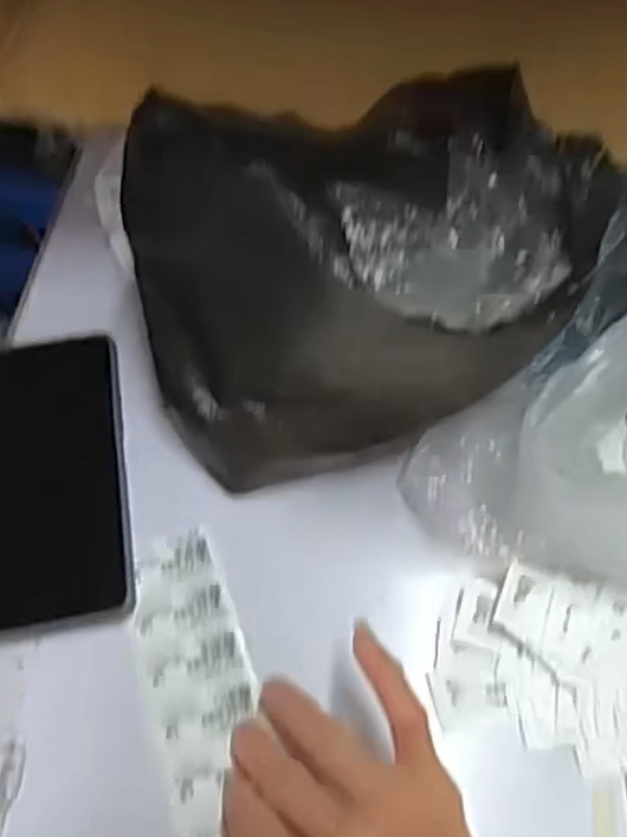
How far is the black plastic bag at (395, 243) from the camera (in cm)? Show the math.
Edge pixels: (120, 206), (616, 206)
Real size ~ 23.4 cm
Apparent size = 616 - 120 = 496 px
Focal length ~ 820 px
Distance from the camera = focal length * real size / apparent size = 820 * 23.4 / 496 = 38.7 cm
